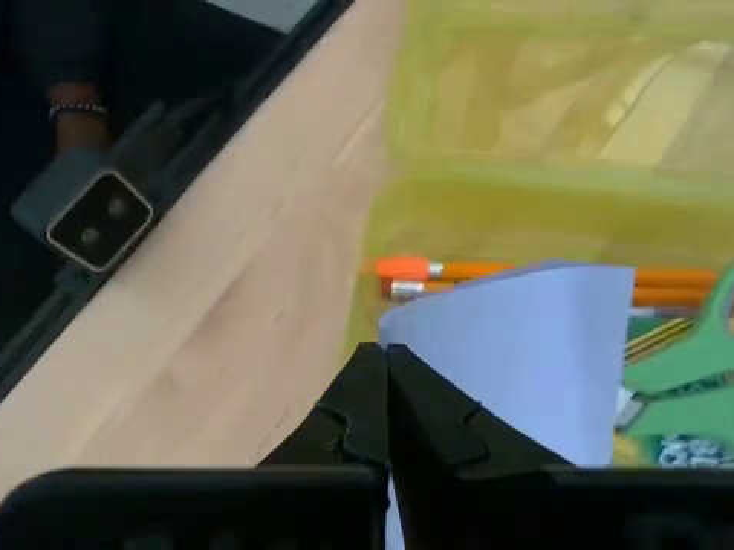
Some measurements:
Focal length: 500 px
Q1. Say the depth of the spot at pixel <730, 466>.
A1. Roughly 0.174 m from the viewpoint.

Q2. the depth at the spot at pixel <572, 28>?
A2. About 0.276 m.

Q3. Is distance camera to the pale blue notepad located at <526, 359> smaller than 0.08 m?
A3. no

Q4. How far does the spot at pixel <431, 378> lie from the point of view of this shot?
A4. The camera is 0.087 m from the spot at pixel <431, 378>.

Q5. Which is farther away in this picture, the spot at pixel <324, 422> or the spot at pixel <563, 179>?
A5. The spot at pixel <563, 179> is more distant.

